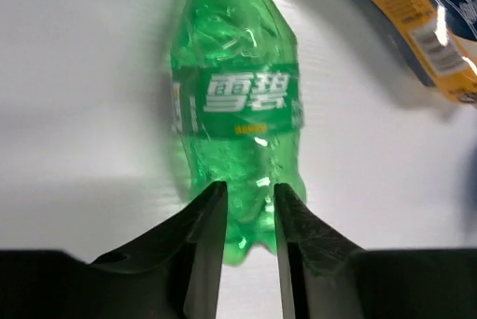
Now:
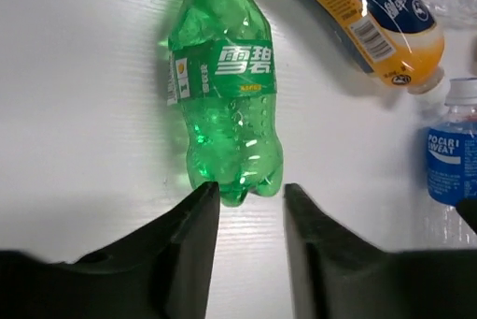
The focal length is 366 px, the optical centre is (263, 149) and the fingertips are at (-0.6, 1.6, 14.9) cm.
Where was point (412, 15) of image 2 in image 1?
out of view
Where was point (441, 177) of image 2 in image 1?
out of view
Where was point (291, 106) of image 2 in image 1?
[326, 124]
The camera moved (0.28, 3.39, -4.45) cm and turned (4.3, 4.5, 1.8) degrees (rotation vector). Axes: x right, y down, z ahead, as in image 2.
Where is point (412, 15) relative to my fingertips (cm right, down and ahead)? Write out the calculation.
In image 1: out of view, so can't triangulate
Depth ≈ 24.5 cm
Right of the camera = (x - centre x) × depth / focal length = (412 - 263) × 24.5 / 366 = 10.0 cm
Down from the camera = (y - centre y) × depth / focal length = (15 - 149) × 24.5 / 366 = -9.0 cm
From the fingertips = (right, down, depth) - fingertips = (10.0, -9.0, 24.5) - (-0.6, 1.6, 14.9) = (10.6, -10.6, 9.6) cm
Between the fingers? no
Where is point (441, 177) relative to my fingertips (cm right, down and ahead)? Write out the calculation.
In image 1: out of view, so can't triangulate
Depth ≈ 33.9 cm
Right of the camera = (x - centre x) × depth / focal length = (441 - 263) × 33.9 / 366 = 16.5 cm
Down from the camera = (y - centre y) × depth / focal length = (177 - 149) × 33.9 / 366 = 2.6 cm
From the fingertips = (right, down, depth) - fingertips = (16.5, 2.6, 33.9) - (-0.6, 1.6, 14.9) = (17.1, 1.0, 19.0) cm
Between the fingers? no
